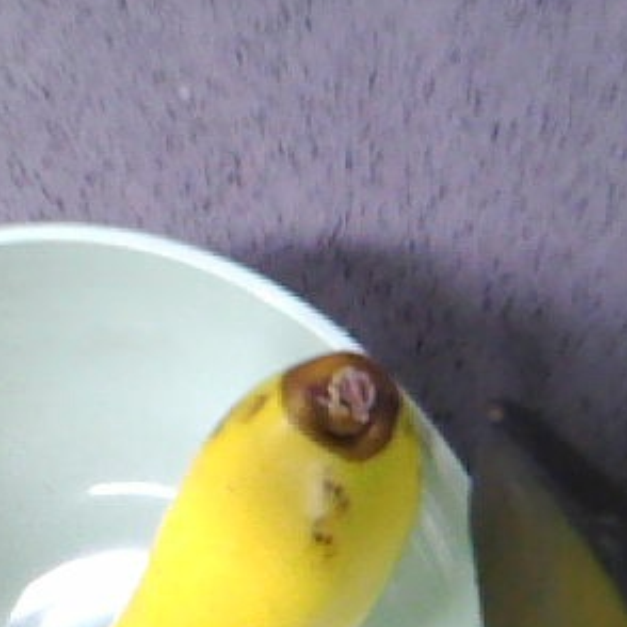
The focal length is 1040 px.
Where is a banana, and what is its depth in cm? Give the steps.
Location: (288, 523)
Edge pixels: (163, 520), (358, 626)
Apparent size = √((358 − 163)² + (626 − 520)²) = 222 px
Physical size ≈ 3.6 cm
Distance = focal length × physical size ÷ apparent size = 1040 × 3.6 ÷ 222 = 16.9 cm
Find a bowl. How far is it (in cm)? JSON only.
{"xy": [84, 352], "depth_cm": 24.0}
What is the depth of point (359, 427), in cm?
15.3
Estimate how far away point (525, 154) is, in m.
0.287
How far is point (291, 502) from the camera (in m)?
0.154
